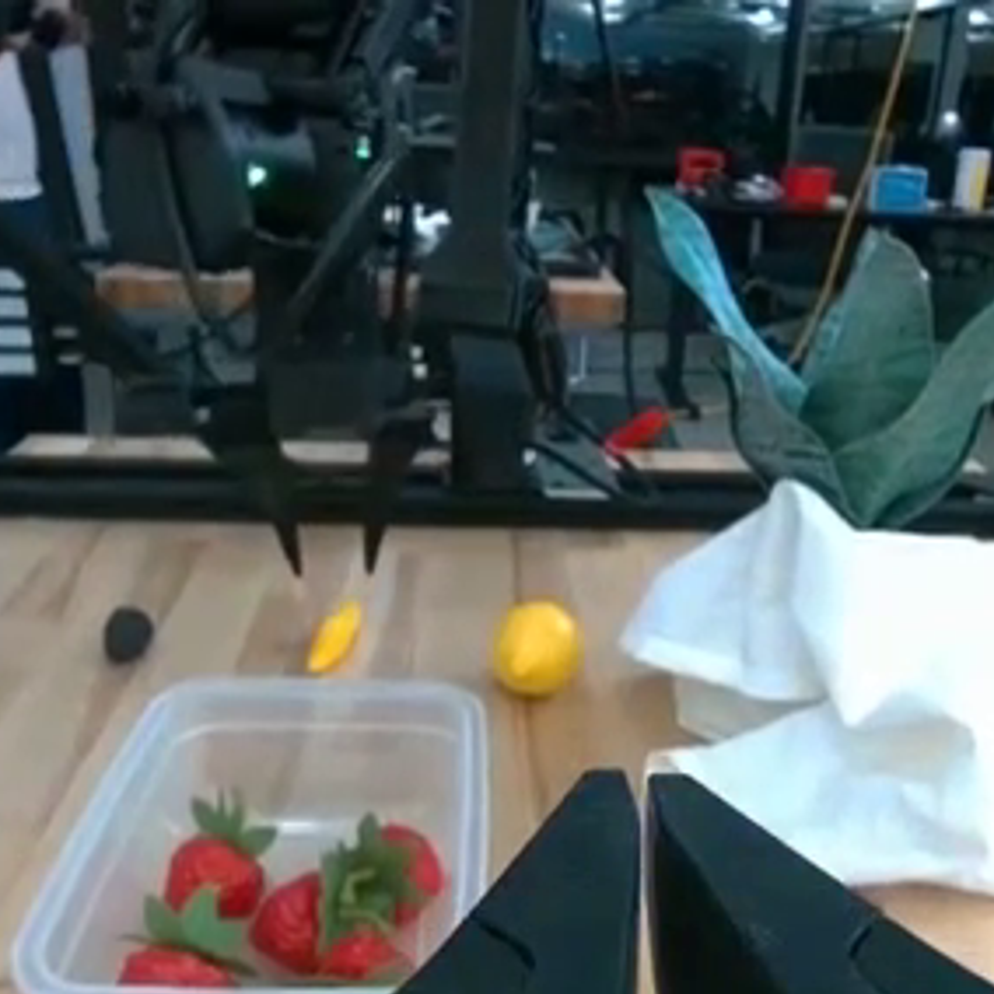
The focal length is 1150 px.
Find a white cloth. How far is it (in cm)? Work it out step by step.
Location: (901, 666)
Edges: (879, 879), (952, 540)
Span in the image = √((952 - 879)² + (879 - 540)²) = 347 px
True span ≈ 13.0 cm
Distance from the camera = focal length · true span / span in the image = 1150 · 13.0 / 347 = 43.1 cm
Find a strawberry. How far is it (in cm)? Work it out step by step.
Location: (218, 859)
Edges: (180, 846), (262, 865)
Span in the image = √((262 - 180)² + (865 - 846)²) = 84 px
True span ≈ 2.6 cm
Distance from the camera = focal length · true span / span in the image = 1150 · 2.6 / 84 = 35.6 cm
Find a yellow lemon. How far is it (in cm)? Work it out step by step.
Location: (537, 645)
Edges: (535, 603), (535, 694)
Span in the image = 694 - 603 = 91 px
True span ≈ 4.1 cm
Distance from the camera = focal length · true span / span in the image = 1150 · 4.1 / 91 = 51.8 cm
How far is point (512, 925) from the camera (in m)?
0.073
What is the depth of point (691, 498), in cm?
74.6
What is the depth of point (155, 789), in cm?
38.7
